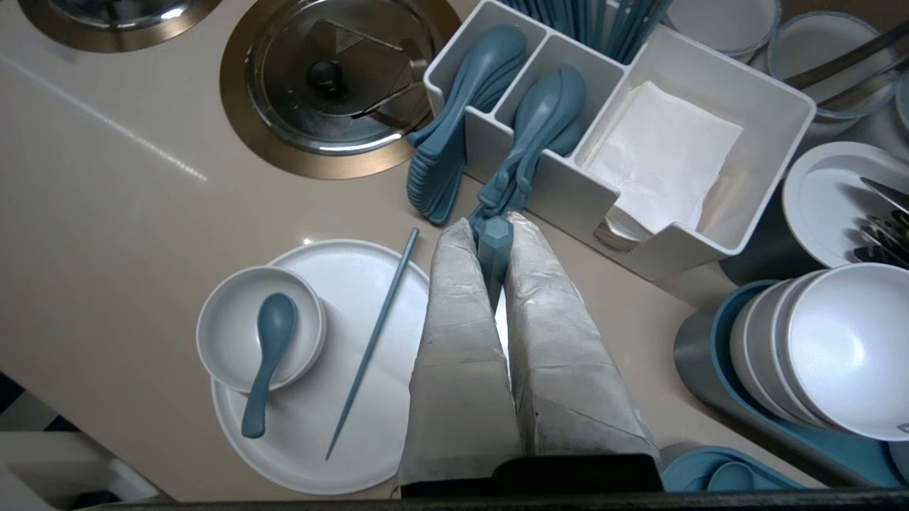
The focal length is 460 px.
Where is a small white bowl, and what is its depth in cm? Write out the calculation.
Position in the image: (844, 355)
Opposite edges: (844, 266), (844, 428)
Size in the image = 428 - 266 = 162 px
Physical size ~ 10.6 cm
Distance from the camera = focal length * physical size / size in the image = 460 * 10.6 / 162 = 30.1 cm
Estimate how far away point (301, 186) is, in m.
0.514
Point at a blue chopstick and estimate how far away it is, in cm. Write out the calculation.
Position in the image: (415, 233)
Opposite edges: (326, 460), (416, 228)
Size in the image = sqrt((416 - 326)**2 + (460 - 228)**2) = 249 px
Physical size ~ 24.3 cm
Distance from the camera = focal length * physical size / size in the image = 460 * 24.3 / 249 = 44.9 cm
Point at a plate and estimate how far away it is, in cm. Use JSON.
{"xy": [349, 267], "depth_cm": 48.3}
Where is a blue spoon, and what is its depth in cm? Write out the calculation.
Position in the image: (279, 311)
Opposite edges: (259, 437), (281, 293)
Size in the image = sqrt((281 - 259)**2 + (437 - 293)**2) = 146 px
Physical size ~ 13.6 cm
Distance from the camera = focal length * physical size / size in the image = 460 * 13.6 / 146 = 42.8 cm
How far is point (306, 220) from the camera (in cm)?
50.4
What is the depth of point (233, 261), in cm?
49.6
